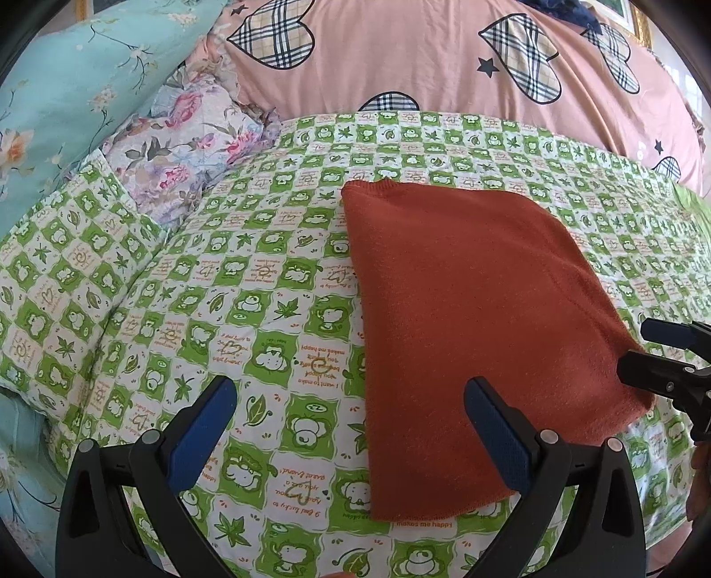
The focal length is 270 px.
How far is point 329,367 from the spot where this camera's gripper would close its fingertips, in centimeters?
8.1

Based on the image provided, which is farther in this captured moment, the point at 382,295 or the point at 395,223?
the point at 395,223

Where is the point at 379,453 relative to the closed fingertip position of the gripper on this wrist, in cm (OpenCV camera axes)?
(1.8, 5.7, 1.4)

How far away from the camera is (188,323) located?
244mm

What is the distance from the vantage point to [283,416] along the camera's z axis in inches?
7.22

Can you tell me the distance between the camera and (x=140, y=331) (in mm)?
243

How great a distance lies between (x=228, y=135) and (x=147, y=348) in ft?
1.373

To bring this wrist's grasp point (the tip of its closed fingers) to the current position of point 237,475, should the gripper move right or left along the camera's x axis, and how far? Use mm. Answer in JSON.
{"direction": "left", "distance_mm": 78}

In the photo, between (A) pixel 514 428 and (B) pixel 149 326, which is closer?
(A) pixel 514 428

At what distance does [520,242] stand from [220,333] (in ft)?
0.968

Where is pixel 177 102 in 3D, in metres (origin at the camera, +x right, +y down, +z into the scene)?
(-0.343, -0.390, 0.359)

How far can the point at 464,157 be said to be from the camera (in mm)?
386

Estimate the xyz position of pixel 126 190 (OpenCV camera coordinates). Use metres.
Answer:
(-0.358, -0.174, 0.306)

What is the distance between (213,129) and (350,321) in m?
0.460

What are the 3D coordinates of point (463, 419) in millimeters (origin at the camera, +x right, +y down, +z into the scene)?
(68, 71, 141)

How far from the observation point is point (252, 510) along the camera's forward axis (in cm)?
13.4

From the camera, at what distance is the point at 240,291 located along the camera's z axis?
0.267 metres

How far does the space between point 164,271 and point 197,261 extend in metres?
0.056

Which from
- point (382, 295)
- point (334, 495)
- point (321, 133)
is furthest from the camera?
point (321, 133)

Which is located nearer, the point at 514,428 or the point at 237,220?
the point at 514,428

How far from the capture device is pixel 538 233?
0.737 ft

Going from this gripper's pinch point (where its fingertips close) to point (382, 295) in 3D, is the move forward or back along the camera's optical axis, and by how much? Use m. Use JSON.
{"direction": "forward", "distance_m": 0.062}

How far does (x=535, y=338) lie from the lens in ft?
0.529

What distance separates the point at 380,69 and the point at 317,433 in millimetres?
579

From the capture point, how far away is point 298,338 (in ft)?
0.737

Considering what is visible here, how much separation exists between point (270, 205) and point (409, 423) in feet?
1.112

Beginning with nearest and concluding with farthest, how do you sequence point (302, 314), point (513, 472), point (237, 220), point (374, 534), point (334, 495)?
point (513, 472) → point (374, 534) → point (334, 495) → point (302, 314) → point (237, 220)
